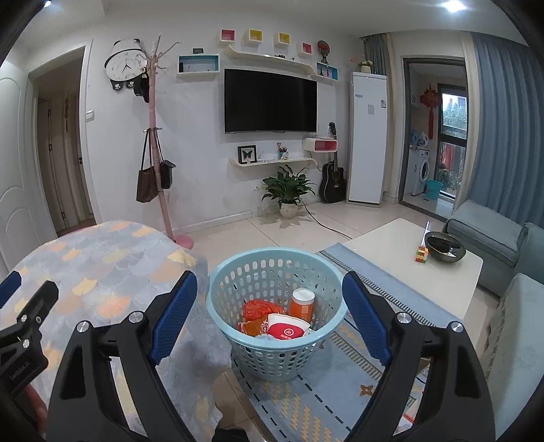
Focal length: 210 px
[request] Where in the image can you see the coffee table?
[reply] (400, 258)
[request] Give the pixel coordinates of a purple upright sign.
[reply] I don't see a purple upright sign.
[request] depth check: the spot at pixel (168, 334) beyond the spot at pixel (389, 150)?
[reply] no
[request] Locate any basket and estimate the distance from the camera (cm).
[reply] (272, 343), 25.8 cm
